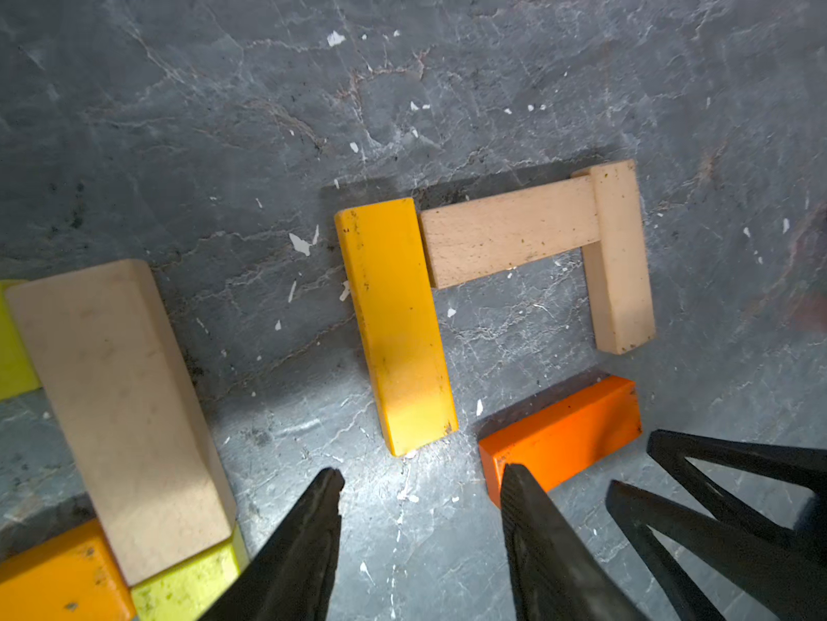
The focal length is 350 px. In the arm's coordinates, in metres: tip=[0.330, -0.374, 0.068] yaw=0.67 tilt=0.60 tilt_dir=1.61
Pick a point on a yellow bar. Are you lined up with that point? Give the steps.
Yellow bar: pixel (173, 596)
Going straight down, the gripper lands at: (383, 438)
Gap right in the picture ≈ -0.068 m
Gap up in the picture ≈ -0.038 m
Picture right, in the arm's axes = (cos(yaw), sin(yaw)) = (cos(0.67), sin(0.67)) = (0.784, 0.621)
Picture up, in the arm's axes = (-sin(yaw), cos(yaw)) = (-0.621, 0.784)
Move = gap right × picture right + gap up × picture up = -0.068 × (0.784, 0.621) + (-0.038) × (-0.621, 0.784) = (-0.030, -0.072) m
Goal = tip + move = (0.330, -0.374) + (-0.030, -0.072) = (0.300, -0.446) m
Length of the move = √((-0.030)² + (-0.072)²) = 0.078 m
Lined up (within 0.02 m)? 0.078 ≥ 0.02, so no
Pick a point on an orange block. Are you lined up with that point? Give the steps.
Orange block: pixel (559, 441)
Going straight down, the gripper lands at: (383, 438)
Gap right in the picture ≈ 0.083 m
Gap up in the picture ≈ -0.012 m
Picture right, in the arm's axes = (cos(yaw), sin(yaw)) = (cos(0.67), sin(0.67)) = (0.784, 0.621)
Picture up, in the arm's axes = (-sin(yaw), cos(yaw)) = (-0.621, 0.784)
Move = gap right × picture right + gap up × picture up = 0.083 × (0.784, 0.621) + (-0.012) × (-0.621, 0.784) = (0.073, 0.042) m
Goal = tip + move = (0.330, -0.374) + (0.073, 0.042) = (0.403, -0.332) m
Length of the move = √(0.073² + 0.042²) = 0.084 m
Lined up (within 0.02 m)? 0.084 ≥ 0.02, so no
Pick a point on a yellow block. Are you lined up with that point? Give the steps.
Yellow block: pixel (377, 229)
Going straight down, the gripper lands at: (383, 438)
Gap right in the picture ≈ -0.004 m
Gap up in the picture ≈ 0.074 m
Picture right, in the arm's axes = (cos(yaw), sin(yaw)) = (cos(0.67), sin(0.67)) = (0.784, 0.621)
Picture up, in the arm's axes = (-sin(yaw), cos(yaw)) = (-0.621, 0.784)
Move = gap right × picture right + gap up × picture up = -0.004 × (0.784, 0.621) + 0.074 × (-0.621, 0.784) = (-0.049, 0.056) m
Goal = tip + move = (0.330, -0.374) + (-0.049, 0.056) = (0.281, -0.318) m
Length of the move = √((-0.049)² + 0.056²) = 0.074 m
Lined up (within 0.02 m)? 0.074 ≥ 0.02, so no
